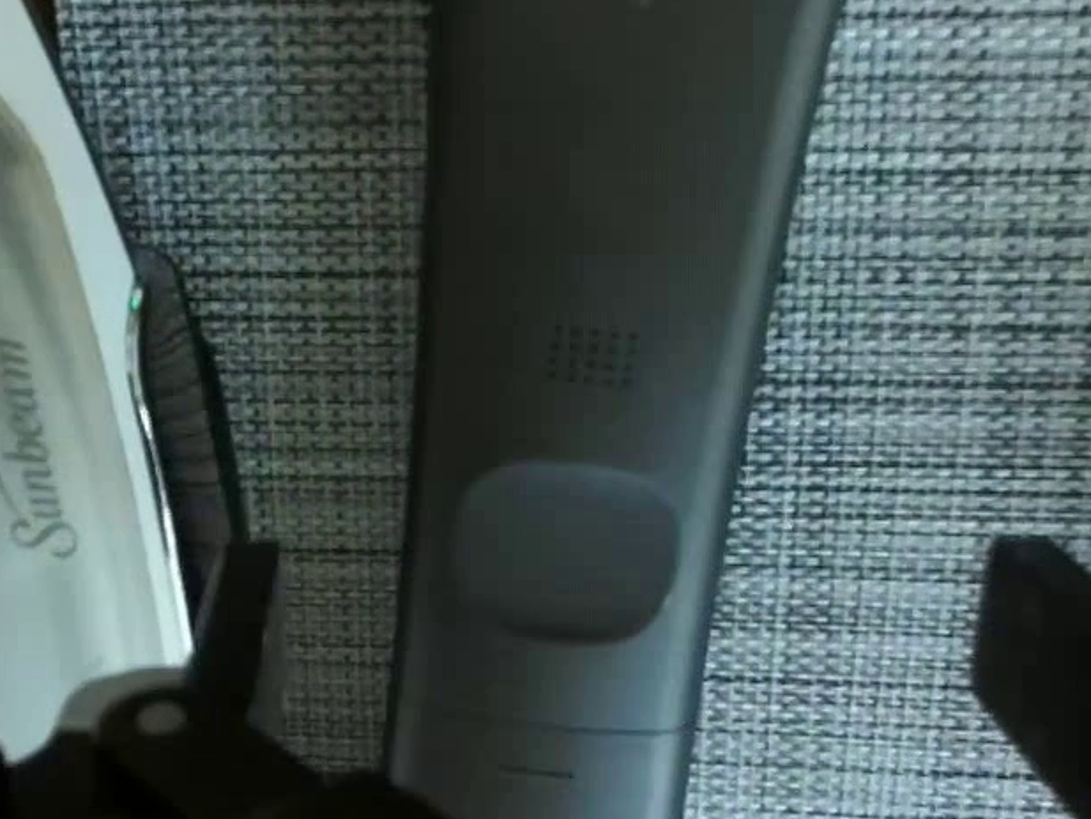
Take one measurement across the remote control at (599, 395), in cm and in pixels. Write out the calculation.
Actual size ~ 4.5 cm
Edge pixels: (415, 377), (744, 410)
Size in the image = sqrt((744 - 415)**2 + (410 - 377)**2) = 331 px
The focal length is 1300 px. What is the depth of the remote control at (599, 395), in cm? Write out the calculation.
Depth = focal length * actual size / size in the image = 1300 * 4.5 / 331 = 17.7 cm
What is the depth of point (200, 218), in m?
0.20
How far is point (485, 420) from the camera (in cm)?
17.7
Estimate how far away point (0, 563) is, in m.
0.17
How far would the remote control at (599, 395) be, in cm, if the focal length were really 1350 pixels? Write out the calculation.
Depth = focal length * actual size / size in the image = 1350 * 4.5 / 331 = 18.4 cm
